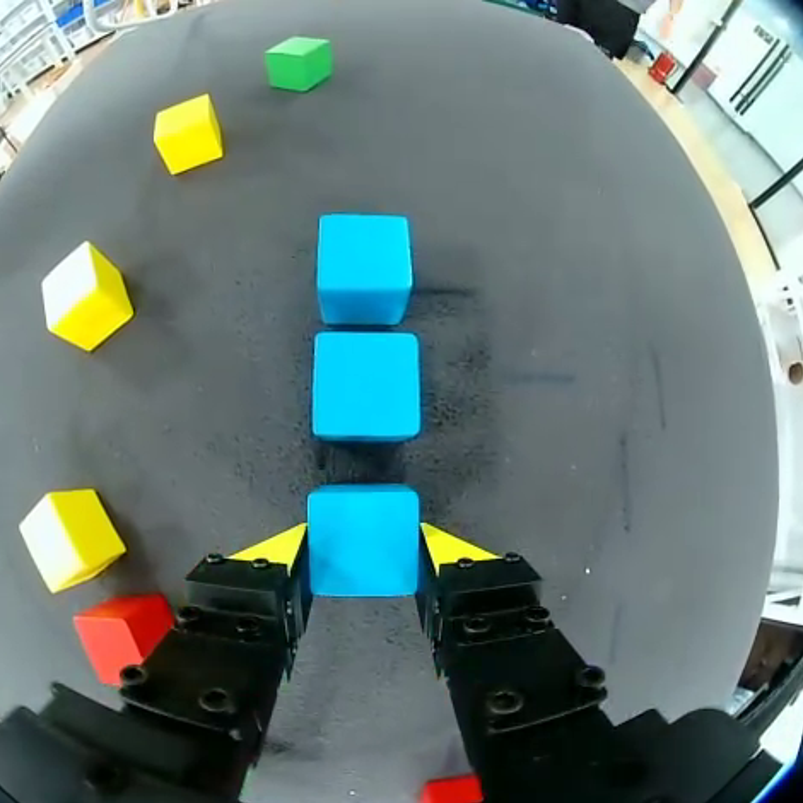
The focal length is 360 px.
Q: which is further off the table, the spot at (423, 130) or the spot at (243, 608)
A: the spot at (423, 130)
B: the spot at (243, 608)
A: B
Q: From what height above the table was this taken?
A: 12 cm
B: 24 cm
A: A
